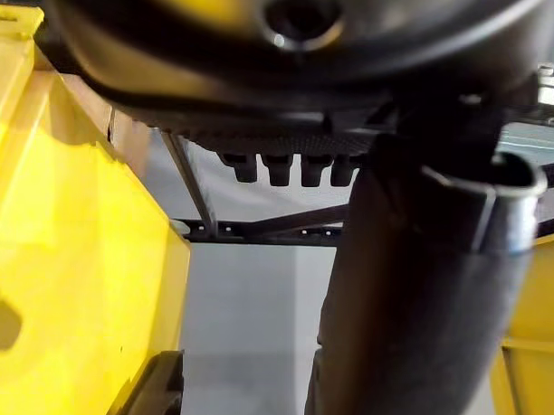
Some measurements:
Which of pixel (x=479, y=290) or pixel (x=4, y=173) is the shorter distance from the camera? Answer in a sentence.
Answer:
Pixel (x=479, y=290) is nearer the lens.
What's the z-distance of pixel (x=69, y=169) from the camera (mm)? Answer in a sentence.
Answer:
Pixel (x=69, y=169) sits about 179 mm away.
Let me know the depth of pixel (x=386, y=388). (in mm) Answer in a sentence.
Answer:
Its depth is about 57 mm.
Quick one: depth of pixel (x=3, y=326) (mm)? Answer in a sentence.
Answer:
I'd say 132 mm.
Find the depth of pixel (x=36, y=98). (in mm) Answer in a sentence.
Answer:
It's 151 mm away.
